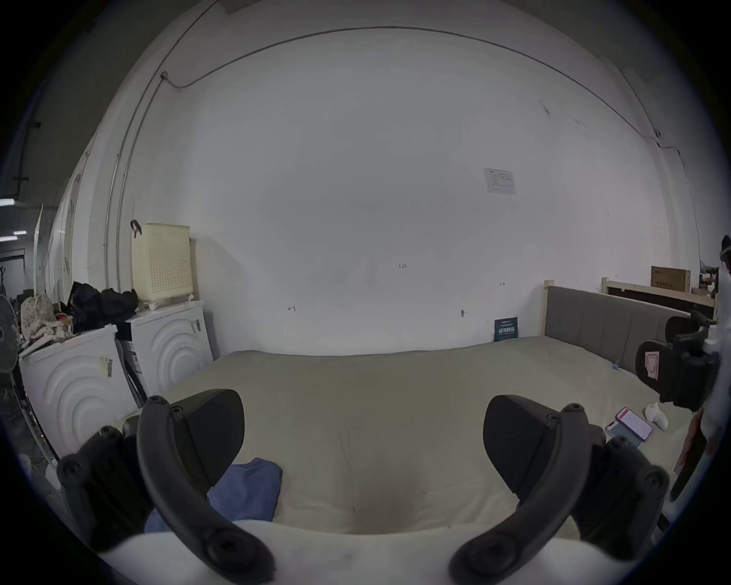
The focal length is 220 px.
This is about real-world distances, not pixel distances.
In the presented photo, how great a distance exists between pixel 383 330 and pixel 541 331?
41.21 inches

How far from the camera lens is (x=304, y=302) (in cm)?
118.9

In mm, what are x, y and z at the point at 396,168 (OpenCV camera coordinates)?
(173, -700, 1074)

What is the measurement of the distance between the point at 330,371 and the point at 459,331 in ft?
2.48

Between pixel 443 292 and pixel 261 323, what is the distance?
1.09 metres

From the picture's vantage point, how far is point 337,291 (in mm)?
1172

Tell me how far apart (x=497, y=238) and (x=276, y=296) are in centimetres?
134.1

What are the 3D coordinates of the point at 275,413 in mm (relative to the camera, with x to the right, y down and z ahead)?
(-304, 405, 614)

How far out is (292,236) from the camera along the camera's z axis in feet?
3.76

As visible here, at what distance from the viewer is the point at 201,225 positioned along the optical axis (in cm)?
115.8

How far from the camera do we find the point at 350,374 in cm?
91.2

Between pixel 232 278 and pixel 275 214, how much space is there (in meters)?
0.48

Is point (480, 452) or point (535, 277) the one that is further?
point (535, 277)

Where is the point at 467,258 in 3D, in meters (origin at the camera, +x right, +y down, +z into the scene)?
(0.573, -0.200, 1.123)

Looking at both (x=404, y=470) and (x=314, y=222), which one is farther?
(x=314, y=222)

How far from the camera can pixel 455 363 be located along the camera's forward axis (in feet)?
3.03

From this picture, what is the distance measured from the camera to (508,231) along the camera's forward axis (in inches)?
42.98

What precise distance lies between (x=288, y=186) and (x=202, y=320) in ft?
3.19

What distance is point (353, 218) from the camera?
112.1 cm

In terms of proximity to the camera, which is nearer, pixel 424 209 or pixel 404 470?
pixel 404 470

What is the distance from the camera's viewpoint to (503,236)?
109.7 cm
